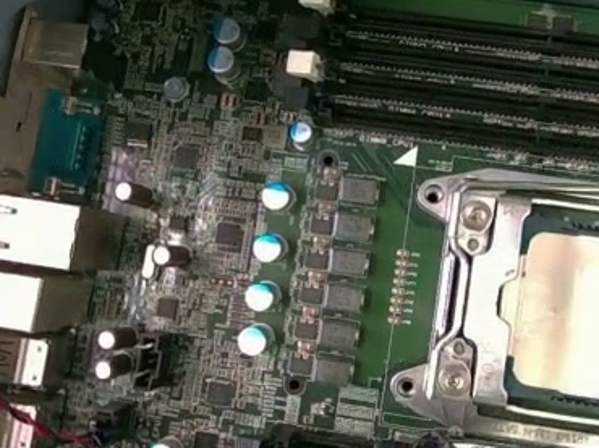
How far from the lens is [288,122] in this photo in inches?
7.69

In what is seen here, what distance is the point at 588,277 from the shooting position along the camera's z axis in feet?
0.559

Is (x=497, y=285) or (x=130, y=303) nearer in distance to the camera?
(x=497, y=285)

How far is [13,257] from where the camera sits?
17.4 centimetres

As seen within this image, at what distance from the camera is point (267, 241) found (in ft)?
0.606

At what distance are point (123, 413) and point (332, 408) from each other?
60mm

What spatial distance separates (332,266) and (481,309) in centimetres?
4.4

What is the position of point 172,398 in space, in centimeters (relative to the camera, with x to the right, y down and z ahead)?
(-3.7, 5.1, 19.5)

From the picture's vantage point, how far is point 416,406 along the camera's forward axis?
0.182 m

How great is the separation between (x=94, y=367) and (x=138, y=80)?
0.289 ft

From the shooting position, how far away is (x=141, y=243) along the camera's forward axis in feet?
0.657

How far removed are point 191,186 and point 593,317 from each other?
0.123m

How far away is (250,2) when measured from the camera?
0.658ft

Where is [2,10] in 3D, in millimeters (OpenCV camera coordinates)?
(-69, -50, 156)

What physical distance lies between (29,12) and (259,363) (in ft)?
0.381

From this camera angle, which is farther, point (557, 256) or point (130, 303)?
point (130, 303)

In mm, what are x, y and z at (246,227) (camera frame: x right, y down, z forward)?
(-15, 1, 195)

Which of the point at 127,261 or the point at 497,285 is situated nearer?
the point at 497,285

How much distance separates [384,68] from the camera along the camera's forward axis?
191 millimetres

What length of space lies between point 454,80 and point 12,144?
4.96 inches

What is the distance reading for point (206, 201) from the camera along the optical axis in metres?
0.198
